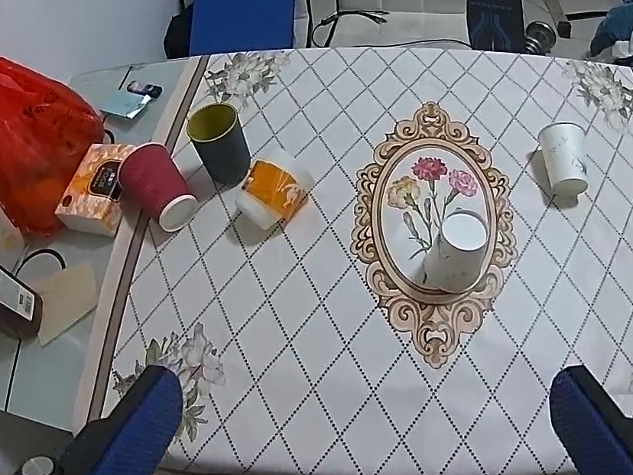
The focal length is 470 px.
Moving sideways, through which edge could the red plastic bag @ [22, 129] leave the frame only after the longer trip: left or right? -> right
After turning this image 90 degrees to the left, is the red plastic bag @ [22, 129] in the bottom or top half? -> bottom
